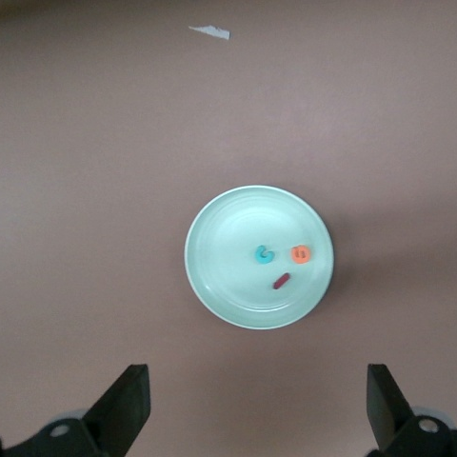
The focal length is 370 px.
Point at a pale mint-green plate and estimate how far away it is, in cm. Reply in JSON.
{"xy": [248, 218], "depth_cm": 50.3}
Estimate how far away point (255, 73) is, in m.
0.475
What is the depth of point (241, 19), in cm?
46.4
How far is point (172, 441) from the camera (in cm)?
57.2
